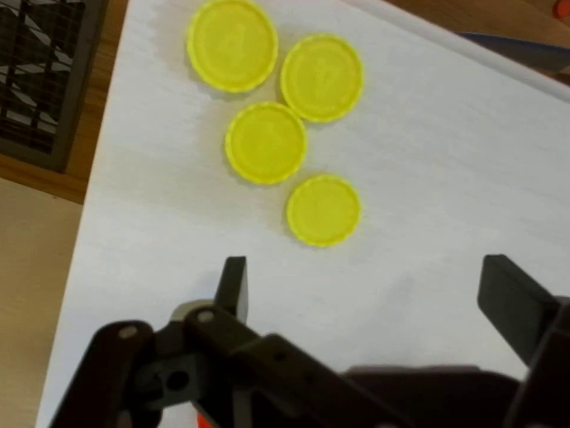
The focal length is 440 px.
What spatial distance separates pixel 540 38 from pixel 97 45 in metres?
0.779

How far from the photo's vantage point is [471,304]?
0.705 feet

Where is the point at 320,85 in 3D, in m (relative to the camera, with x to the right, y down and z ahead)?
(0.013, -0.048, 0.162)

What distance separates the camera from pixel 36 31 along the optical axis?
72.4 cm

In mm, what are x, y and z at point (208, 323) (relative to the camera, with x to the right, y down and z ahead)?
(-20, 28, 111)

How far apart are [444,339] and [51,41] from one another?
2.542 ft

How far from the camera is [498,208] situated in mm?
197

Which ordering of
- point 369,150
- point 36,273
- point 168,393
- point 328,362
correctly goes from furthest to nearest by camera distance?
point 36,273
point 328,362
point 369,150
point 168,393

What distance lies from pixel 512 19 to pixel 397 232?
2.499 ft

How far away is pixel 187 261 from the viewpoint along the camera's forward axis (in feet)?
0.606

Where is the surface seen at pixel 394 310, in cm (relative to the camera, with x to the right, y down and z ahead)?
(5.3, 4.7, 21.0)

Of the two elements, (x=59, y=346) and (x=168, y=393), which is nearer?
(x=168, y=393)

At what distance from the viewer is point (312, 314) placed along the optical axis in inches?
8.06

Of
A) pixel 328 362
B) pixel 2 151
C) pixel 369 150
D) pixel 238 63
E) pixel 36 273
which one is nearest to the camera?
pixel 238 63

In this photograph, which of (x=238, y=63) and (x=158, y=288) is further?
(x=158, y=288)

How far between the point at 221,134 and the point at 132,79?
36mm

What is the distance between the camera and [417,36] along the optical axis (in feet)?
0.541

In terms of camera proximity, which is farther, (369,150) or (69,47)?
(69,47)

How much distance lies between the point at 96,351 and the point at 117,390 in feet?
0.052

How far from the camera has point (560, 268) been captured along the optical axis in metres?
0.214

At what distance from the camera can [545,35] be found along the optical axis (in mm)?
790

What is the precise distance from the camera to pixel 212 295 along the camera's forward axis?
0.193 m

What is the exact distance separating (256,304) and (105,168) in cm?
8.7
